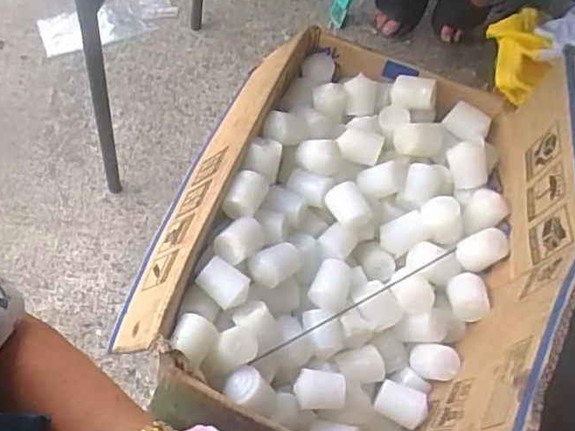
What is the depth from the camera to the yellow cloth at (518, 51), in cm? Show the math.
Edges: (519, 11), (518, 106)
Actual size parallel to the image plane ≈ 15.9 cm
Size in pixels = √((519 - 518)² + (106 - 11)²) = 95 px
Focal length ≈ 580 px
Distance from the camera = focal length · actual size / size in pixels = 580 · 15.9 / 95 = 97.1 cm
